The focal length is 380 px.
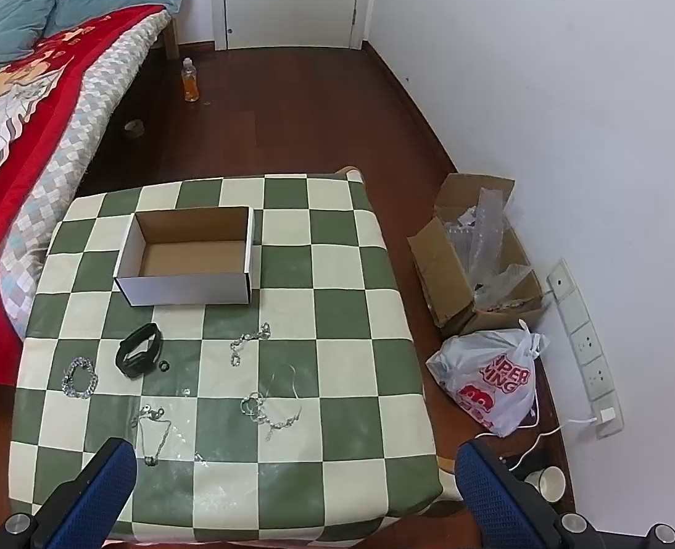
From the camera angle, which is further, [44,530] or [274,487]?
[274,487]

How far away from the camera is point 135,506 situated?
326mm

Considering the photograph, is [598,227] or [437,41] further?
[437,41]

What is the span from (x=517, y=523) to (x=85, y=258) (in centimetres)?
63.5

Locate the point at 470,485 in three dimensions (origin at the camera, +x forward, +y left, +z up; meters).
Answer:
(0.092, -0.040, -0.058)

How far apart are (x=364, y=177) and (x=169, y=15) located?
130.4cm

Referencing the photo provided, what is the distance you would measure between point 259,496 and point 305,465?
0.212 feet

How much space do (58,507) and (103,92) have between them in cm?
115.6

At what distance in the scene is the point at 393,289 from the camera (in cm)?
55.4

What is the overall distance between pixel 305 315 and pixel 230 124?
129.5 cm

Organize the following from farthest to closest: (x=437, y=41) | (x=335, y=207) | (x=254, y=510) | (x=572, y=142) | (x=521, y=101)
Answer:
1. (x=437, y=41)
2. (x=521, y=101)
3. (x=572, y=142)
4. (x=335, y=207)
5. (x=254, y=510)

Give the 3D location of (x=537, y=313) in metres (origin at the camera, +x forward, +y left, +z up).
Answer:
(0.900, -0.527, -0.083)

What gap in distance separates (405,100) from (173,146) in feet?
3.645

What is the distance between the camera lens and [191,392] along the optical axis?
16.58 inches

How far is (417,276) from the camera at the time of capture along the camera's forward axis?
1160 millimetres

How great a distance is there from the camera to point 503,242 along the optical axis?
104.4cm

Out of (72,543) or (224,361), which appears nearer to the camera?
(72,543)

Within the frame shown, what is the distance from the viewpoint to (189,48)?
6.536ft

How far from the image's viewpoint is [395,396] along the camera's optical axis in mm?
458

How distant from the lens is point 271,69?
1896 millimetres

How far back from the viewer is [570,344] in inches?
32.39

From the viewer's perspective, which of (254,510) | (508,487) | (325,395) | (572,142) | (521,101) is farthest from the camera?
(521,101)

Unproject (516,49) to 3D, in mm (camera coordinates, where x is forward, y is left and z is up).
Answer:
(904, -544, 690)
